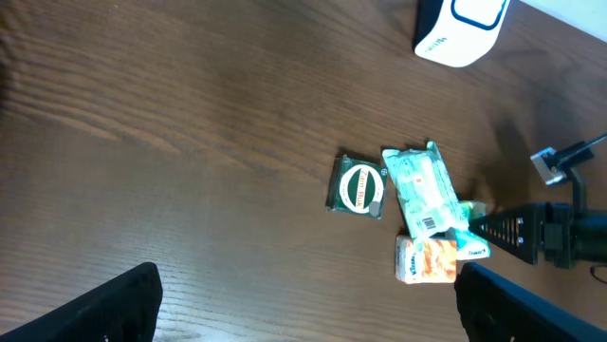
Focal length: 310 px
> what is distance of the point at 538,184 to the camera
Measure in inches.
18.8 inches
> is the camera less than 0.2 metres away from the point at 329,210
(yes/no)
No
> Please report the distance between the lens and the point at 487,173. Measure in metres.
0.448 metres
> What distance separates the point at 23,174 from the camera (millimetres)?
284 millimetres
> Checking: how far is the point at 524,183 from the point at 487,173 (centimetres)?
7.3 centimetres
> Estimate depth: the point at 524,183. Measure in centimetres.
46.8 centimetres
